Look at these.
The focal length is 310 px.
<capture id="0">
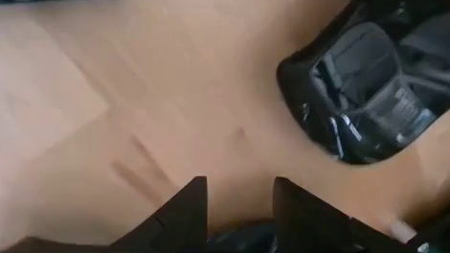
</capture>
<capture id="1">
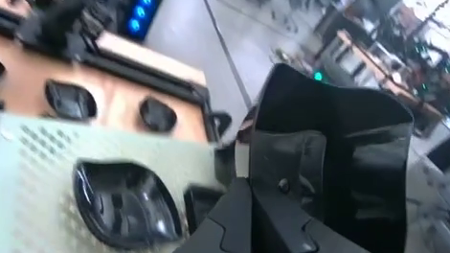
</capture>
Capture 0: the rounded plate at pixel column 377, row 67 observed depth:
14 cm.
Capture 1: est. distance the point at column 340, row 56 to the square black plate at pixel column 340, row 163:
391 cm.
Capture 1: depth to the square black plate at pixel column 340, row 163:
15 cm.
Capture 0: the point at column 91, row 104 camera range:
14 cm.
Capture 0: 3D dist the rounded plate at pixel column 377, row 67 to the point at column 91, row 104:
13 cm.
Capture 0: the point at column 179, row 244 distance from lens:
6 cm.
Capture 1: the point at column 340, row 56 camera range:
374 cm.
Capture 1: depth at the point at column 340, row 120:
15 cm.
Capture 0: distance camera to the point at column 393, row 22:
13 cm.
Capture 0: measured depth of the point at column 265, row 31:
15 cm.
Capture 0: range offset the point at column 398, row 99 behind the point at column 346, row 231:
8 cm.
